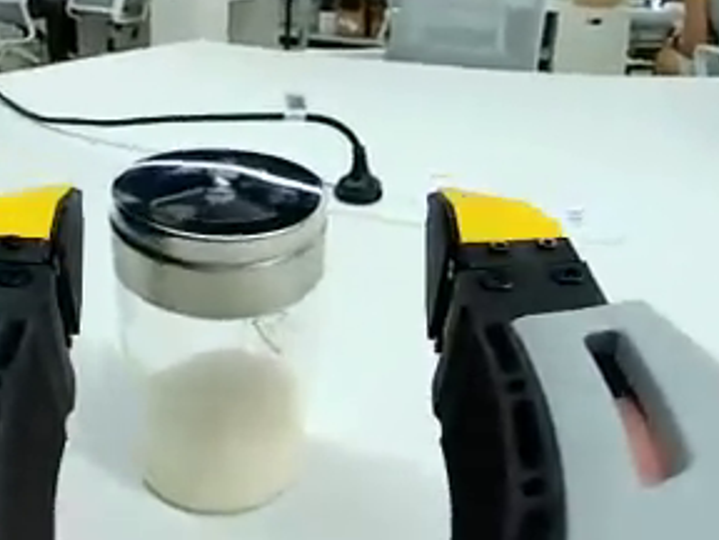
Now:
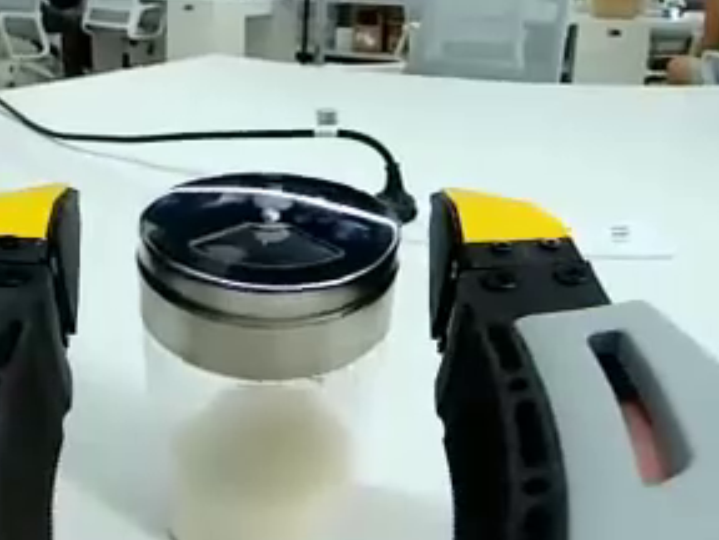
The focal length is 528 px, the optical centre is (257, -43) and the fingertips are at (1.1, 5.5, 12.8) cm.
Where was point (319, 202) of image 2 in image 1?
[261, 174]
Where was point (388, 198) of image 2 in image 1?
[349, 179]
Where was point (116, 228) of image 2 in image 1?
[95, 201]
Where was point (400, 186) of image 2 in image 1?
[365, 168]
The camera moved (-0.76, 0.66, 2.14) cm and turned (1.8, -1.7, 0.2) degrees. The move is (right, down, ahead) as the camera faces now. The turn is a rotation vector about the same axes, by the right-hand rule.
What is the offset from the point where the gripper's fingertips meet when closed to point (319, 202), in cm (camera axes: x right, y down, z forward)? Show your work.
Same point in image 1: (261, 174)
Lens distortion: too large to triangulate
Estimated depth ≈ 10.6 cm
Right of the camera ≈ 1.4 cm
Down from the camera ≈ 5.4 cm
Offset = (right, down, depth) - fingertips = (1.4, 5.4, 10.6) - (1.1, 5.5, 12.8) = (0.3, -0.1, -2.2) cm
Is that point where the fingertips would close? yes
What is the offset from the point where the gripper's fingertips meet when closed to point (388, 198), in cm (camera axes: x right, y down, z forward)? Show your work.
Same point in image 1: (349, 179)
Lens distortion: too large to triangulate
Estimated depth ≈ 33.6 cm
Right of the camera ≈ 9.2 cm
Down from the camera ≈ 17.0 cm
Offset = (right, down, depth) - fingertips = (9.2, 17.0, 33.6) - (1.1, 5.5, 12.8) = (8.1, 11.5, 20.8) cm
Is that point where the fingertips would close? no
